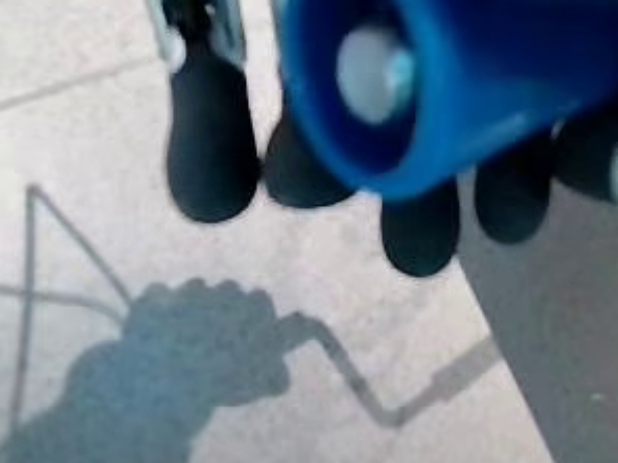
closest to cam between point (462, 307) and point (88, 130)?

point (88, 130)

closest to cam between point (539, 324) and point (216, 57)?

point (216, 57)

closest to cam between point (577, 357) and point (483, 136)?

point (483, 136)

